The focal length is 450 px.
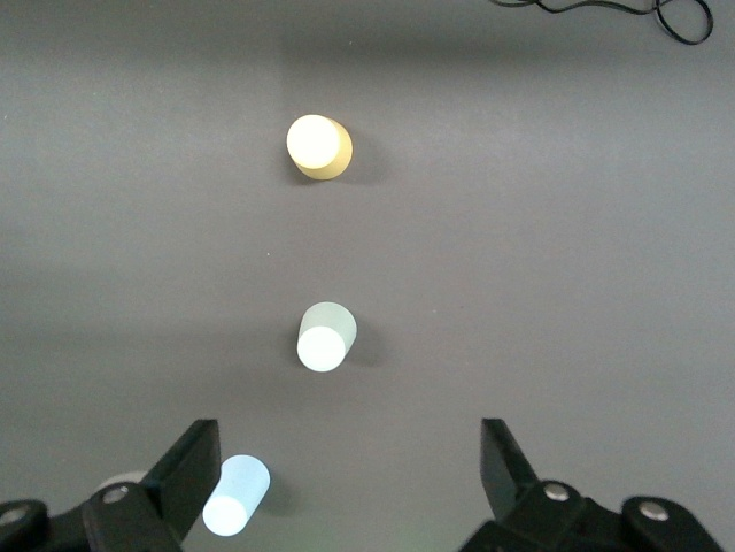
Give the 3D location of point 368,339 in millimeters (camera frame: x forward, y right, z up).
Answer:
(607, -3, -85)

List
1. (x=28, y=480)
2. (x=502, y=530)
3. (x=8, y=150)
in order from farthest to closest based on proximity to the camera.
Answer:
(x=28, y=480), (x=8, y=150), (x=502, y=530)

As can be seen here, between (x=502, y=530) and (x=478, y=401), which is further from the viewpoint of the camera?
(x=478, y=401)

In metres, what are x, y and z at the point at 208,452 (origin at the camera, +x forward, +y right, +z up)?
(0.142, -0.052, -0.056)

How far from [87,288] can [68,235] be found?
0.243 ft

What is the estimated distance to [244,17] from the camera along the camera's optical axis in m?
0.538

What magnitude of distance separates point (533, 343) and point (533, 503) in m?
0.538

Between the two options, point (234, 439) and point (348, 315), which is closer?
point (348, 315)

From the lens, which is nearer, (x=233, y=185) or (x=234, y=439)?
(x=233, y=185)

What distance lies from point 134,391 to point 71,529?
0.596m

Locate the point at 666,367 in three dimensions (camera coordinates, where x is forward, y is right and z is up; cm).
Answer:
(60.9, 41.0, -12.4)

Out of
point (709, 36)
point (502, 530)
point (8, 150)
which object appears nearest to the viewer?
point (502, 530)

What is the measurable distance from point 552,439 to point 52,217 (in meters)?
0.751

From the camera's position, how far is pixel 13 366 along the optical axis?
24.43 inches

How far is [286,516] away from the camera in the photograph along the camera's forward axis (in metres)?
0.657

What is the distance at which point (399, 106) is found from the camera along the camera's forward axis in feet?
1.816

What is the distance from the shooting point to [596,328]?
23.64 inches

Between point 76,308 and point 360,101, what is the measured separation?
47.3 centimetres

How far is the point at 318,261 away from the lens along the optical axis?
1.932 feet

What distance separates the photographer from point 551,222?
1.890 ft

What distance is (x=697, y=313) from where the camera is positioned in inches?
23.42

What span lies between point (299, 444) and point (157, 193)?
15.52 inches

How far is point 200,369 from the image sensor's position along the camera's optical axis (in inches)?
24.32
